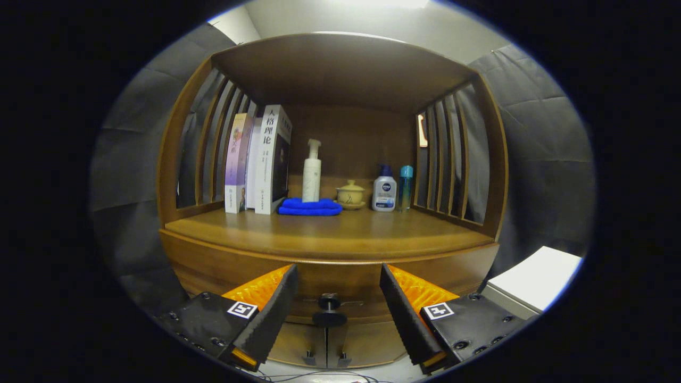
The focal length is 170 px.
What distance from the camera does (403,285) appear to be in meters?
0.108

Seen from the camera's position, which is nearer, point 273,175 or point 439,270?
point 439,270

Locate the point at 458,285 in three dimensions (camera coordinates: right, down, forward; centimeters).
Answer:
(17.1, 15.1, 18.8)

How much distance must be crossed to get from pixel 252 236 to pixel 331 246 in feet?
0.343

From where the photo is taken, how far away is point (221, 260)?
0.156 meters

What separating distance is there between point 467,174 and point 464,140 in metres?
0.080

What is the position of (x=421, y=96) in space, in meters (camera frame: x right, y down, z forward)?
(0.204, -0.315, 0.355)

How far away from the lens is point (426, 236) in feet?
0.805

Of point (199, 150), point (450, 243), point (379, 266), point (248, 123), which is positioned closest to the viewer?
point (379, 266)

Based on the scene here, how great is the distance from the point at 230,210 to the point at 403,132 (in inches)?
21.79

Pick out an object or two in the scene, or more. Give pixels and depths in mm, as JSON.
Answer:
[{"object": "closed drawer", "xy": [330, 276], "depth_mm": 169}, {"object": "countertop", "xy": [330, 234], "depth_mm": 245}, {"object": "blue cloth", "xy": [310, 207], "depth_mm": 353}]

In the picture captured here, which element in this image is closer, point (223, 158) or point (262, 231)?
point (262, 231)

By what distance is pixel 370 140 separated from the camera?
20.20 inches

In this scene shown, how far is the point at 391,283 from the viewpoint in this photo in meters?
0.114

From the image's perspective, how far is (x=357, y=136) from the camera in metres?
0.509

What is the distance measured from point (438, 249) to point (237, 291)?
0.725 feet

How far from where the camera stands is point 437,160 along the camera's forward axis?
0.385 meters

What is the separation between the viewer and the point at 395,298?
0.099 metres
